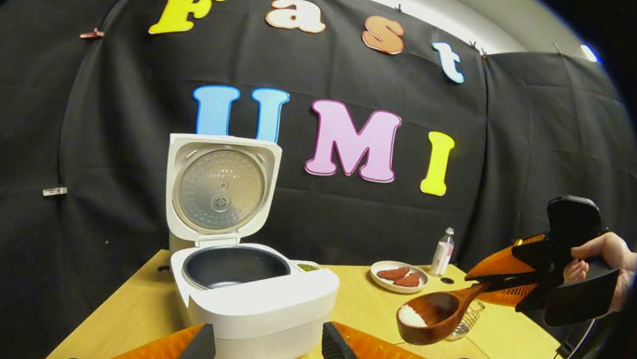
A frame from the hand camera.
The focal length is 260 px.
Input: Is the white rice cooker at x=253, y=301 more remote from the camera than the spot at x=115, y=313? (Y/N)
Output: N
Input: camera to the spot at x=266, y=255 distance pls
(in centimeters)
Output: 50.3 cm
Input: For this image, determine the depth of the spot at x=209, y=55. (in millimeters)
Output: 716 mm
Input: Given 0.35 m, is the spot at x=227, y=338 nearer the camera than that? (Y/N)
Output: Y
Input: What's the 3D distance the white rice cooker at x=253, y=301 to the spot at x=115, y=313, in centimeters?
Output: 37.2 cm
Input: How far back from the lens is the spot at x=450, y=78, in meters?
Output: 0.961 m
